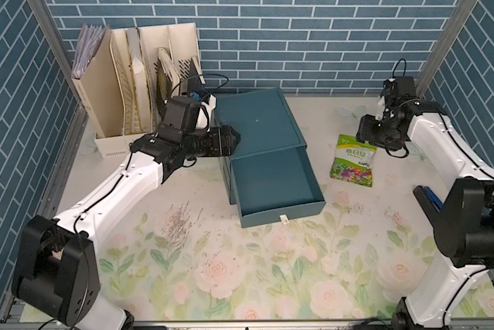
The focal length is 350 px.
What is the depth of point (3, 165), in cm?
85.0
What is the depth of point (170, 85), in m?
1.007
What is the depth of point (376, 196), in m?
0.989
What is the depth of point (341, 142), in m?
1.108
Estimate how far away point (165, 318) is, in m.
0.790
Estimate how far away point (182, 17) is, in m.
1.040
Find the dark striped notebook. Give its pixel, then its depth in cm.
(187, 67), 117.5 cm
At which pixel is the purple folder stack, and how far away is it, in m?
(91, 37), 0.956 m
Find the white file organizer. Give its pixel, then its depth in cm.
(120, 84), 104.1 cm
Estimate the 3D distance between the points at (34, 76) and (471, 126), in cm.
124.7
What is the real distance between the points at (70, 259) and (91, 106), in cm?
56.1
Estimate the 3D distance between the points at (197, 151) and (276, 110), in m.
0.271
